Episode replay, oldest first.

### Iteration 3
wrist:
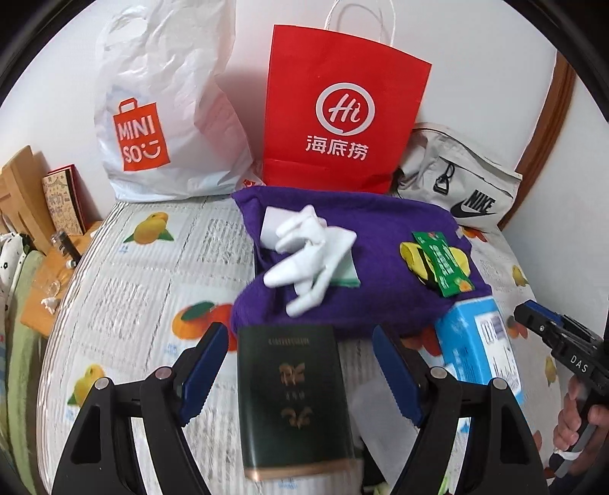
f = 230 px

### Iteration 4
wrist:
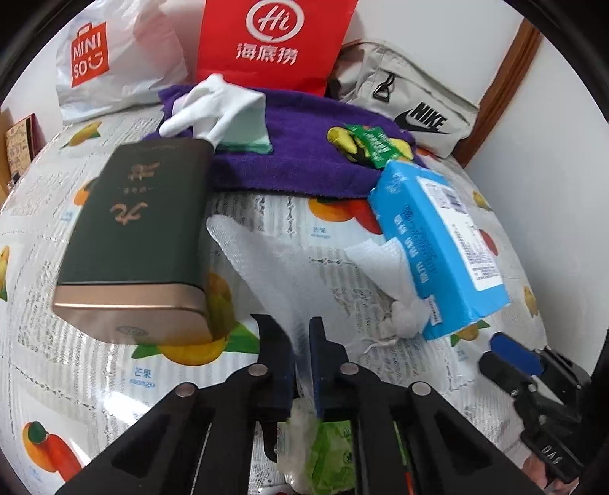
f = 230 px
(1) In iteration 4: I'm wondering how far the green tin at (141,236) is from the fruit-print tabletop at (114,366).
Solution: 8.8 centimeters
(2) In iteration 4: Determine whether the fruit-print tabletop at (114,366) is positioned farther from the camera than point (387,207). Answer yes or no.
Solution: no
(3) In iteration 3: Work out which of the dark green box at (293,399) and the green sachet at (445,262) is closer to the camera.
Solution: the dark green box
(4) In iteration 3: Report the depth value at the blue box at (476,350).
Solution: 18.6 centimeters
